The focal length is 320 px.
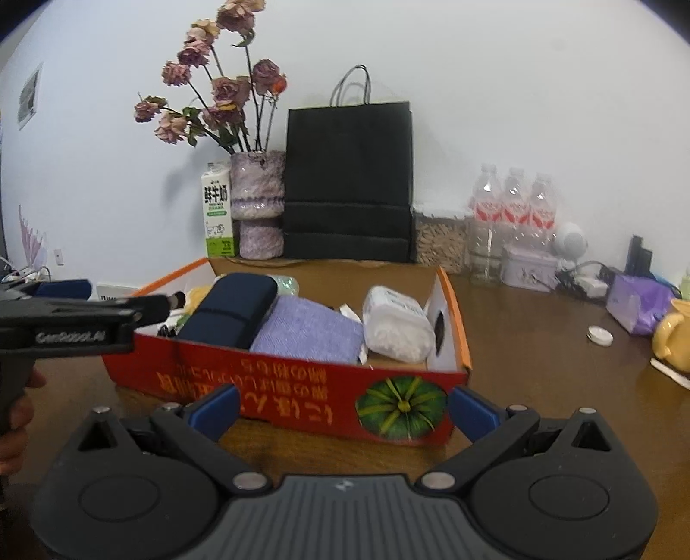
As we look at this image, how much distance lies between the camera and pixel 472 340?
0.358 metres

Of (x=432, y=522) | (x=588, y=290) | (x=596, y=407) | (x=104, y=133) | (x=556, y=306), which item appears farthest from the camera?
(x=104, y=133)

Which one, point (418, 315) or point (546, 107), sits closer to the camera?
point (418, 315)

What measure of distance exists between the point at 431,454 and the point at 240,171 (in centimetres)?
62.7

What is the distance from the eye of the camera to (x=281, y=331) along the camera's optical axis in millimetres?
290

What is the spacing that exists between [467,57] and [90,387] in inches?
33.60

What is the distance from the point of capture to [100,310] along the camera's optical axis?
0.123m

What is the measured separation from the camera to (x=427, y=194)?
0.644 m

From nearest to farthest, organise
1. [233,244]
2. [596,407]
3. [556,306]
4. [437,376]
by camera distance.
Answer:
[437,376] < [596,407] < [556,306] < [233,244]

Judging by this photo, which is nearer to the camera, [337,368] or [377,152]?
[337,368]

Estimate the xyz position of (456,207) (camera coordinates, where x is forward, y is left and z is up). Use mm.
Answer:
(588, -219, 205)

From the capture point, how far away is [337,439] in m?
0.222

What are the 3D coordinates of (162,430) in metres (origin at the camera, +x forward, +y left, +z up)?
(0.071, 0.049, -0.032)

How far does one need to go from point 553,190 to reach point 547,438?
669 mm

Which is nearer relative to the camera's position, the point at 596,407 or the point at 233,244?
the point at 596,407

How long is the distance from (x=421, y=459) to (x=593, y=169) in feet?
2.355

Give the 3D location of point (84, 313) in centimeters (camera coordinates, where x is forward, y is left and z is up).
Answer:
(11.3, 12.2, -0.1)

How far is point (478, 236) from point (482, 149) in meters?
0.208

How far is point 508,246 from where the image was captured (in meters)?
0.544

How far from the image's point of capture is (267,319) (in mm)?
305

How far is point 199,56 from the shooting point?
40.3 centimetres

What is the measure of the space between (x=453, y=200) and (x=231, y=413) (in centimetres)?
64.9

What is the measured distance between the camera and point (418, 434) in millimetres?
206
